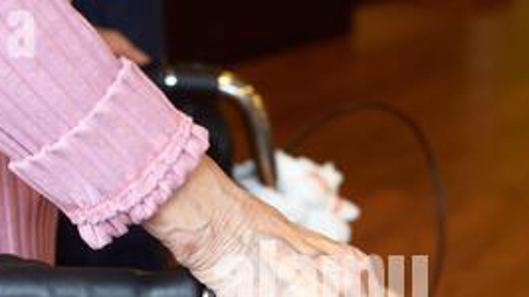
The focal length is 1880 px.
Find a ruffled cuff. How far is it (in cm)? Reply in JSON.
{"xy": [117, 159], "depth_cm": 91.7}
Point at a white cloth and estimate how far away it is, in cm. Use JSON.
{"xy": [304, 195], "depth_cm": 139.8}
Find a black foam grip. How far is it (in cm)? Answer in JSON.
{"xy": [82, 294], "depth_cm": 91.2}
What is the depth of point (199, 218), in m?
0.933
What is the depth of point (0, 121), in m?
0.917
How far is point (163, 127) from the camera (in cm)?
92.5
